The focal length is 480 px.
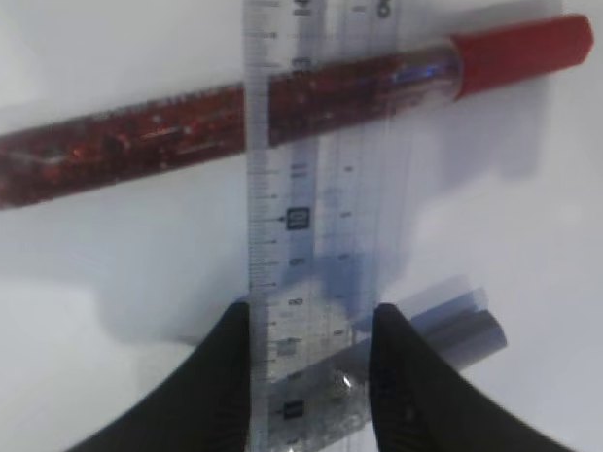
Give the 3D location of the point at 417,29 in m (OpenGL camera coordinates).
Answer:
(0.026, 0.044, -0.107)

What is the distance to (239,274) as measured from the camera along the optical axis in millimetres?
118

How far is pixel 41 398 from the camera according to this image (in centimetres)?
11.7

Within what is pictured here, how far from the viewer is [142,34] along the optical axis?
9.4cm

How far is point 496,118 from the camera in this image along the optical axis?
120 millimetres

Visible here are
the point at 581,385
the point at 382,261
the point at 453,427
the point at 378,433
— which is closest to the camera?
the point at 453,427

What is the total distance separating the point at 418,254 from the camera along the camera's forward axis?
128mm

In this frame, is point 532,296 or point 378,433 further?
point 532,296

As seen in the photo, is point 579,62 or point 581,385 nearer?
point 579,62

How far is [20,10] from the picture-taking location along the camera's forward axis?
0.290ft

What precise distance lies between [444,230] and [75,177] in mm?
90

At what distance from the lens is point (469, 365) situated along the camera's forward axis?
0.136m

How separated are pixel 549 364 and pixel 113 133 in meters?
0.145

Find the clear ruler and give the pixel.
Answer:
(312, 218)

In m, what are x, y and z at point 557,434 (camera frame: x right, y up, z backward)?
(0.088, -0.071, -0.167)

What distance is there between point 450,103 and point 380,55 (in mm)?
25

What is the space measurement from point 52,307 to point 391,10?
0.100m

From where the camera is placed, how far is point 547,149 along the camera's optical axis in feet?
0.416

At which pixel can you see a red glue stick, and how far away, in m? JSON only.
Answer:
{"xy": [138, 140], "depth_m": 0.093}
